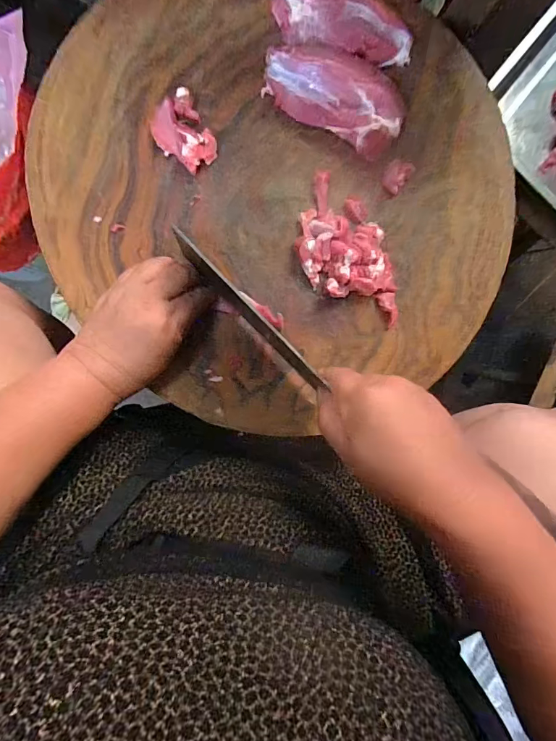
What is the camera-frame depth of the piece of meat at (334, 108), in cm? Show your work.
Edges: (265, 57), (402, 127)
Actual size parallel to the image plane: about 14.5 cm
Apparent size = sqrt((402 - 265)^2 + (127 - 57)^2) = 154 px
Focal length: about 410 px
Distance = focal length * actual size / apparent size = 410 * 14.5 / 154 = 38.6 cm
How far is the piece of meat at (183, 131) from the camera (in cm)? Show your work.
Edges: (162, 101), (200, 168)
Actual size parallel to the image plane: about 7.1 cm
Apparent size = sqrt((200 - 162)^2 + (168 - 101)^2) = 77 px
Distance = focal length * actual size / apparent size = 410 * 7.1 / 77 = 37.8 cm
